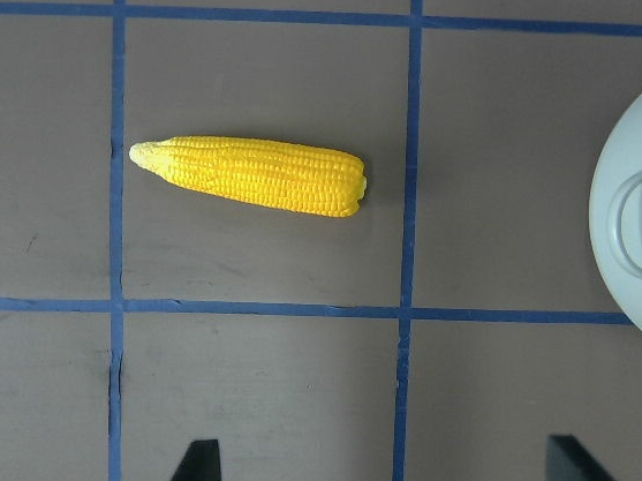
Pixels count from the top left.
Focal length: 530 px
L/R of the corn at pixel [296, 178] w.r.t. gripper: Left.
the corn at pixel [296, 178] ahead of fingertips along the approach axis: 24.2 centimetres.
